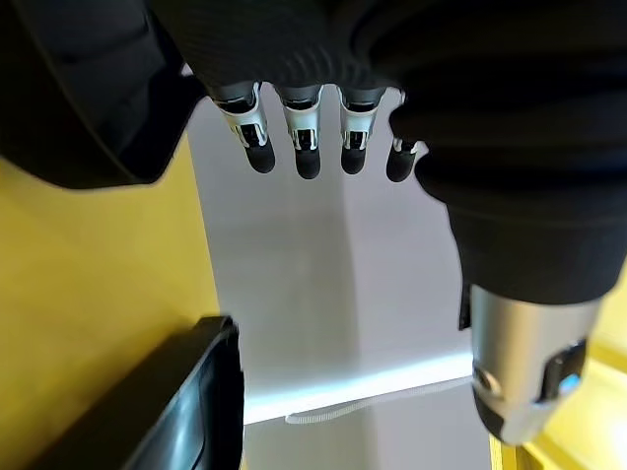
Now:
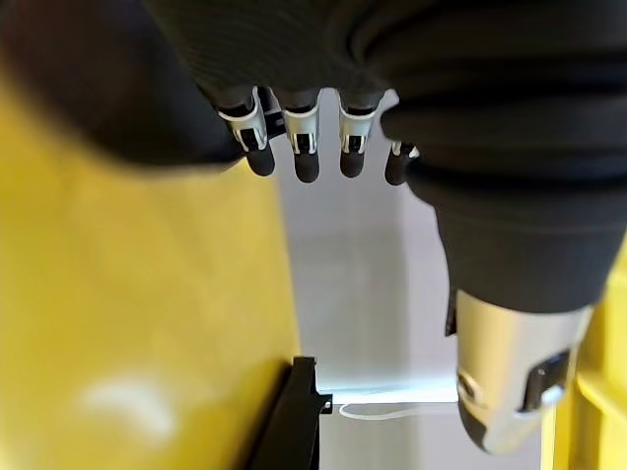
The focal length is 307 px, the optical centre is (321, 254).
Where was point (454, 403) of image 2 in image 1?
[406, 399]
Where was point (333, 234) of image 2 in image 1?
[277, 219]
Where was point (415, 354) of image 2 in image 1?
[365, 348]
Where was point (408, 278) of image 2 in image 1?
[356, 266]
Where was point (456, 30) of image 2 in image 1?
on the gripper
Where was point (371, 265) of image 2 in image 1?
[317, 253]
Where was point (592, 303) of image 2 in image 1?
on the gripper
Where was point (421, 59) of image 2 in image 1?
on the gripper
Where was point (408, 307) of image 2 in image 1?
[357, 298]
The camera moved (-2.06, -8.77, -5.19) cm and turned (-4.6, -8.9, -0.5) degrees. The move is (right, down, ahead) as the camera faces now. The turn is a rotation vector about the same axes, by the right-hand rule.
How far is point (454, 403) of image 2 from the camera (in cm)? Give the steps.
Same point in image 1: (406, 399)
Lens distortion: small
Without the rotation = (406, 399) rotated by (4.6, 8.9, 0.5) degrees = (455, 378)
Disparity in y = 378 - 403 = -25 px
Pixels from centre = 378 - 254 = 124 px
Depth = (focal length * move down - pixels from centre * move ahead) / disparity = (307 * (-8.77) - 124 * (-5.19)) / (-25) = (-2692.39 - (-643.56)) / (-25) = -2048.83 / (-25) = 82.0 cm
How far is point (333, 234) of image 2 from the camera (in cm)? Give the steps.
Same point in image 1: (277, 219)
Lens distortion: small
Without the rotation = (277, 219) rotated by (4.6, 8.9, 0.5) degrees = (325, 194)
Disparity in y = 194 - 234 = -40 px
Pixels from centre = 194 - 254 = -60 px
Depth = (focal length * move down - pixels from centre * move ahead) / disparity = (307 * (-8.77) - (-60) * (-5.19)) / (-40) = (-2692.39 - 311.4) / (-40) = -3003.79 / (-40) = 75.1 cm
